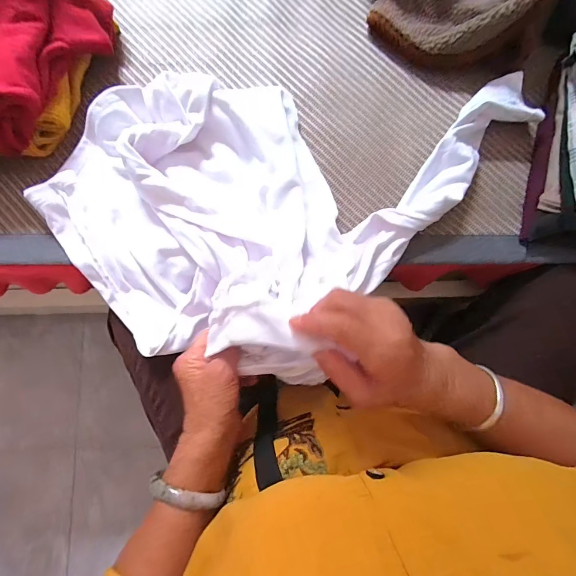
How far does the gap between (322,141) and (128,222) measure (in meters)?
0.268

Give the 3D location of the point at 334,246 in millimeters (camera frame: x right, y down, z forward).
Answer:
(57, -51, 427)

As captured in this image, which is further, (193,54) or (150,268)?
(193,54)

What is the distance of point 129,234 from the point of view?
417 millimetres

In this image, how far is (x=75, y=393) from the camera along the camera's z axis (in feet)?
2.671

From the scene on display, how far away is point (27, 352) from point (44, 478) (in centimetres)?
28.7

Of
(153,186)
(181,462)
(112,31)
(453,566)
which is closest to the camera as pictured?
(453,566)

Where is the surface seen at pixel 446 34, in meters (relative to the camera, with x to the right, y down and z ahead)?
(0.204, -0.326, 0.446)

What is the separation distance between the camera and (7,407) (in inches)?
31.65

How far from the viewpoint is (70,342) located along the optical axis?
32.20 inches

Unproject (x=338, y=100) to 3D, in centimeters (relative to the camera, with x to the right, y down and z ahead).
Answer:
(6.8, -25.5, 47.4)

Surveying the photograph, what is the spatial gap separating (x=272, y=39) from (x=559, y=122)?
0.390 m

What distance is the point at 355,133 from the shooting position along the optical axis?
46.7cm

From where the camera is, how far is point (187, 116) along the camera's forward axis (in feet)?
1.384

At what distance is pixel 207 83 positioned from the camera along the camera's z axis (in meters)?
0.414

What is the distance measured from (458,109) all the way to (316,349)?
1.354 feet

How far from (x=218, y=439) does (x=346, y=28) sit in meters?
0.549

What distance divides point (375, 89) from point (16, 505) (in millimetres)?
1088

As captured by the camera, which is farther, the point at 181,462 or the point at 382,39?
the point at 382,39

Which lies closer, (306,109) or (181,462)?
(181,462)

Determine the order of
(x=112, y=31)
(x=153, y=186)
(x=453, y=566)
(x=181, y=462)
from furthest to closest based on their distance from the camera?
1. (x=112, y=31)
2. (x=153, y=186)
3. (x=181, y=462)
4. (x=453, y=566)

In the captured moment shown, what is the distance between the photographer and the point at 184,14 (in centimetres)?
48.7

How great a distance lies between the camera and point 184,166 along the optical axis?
1.428 feet
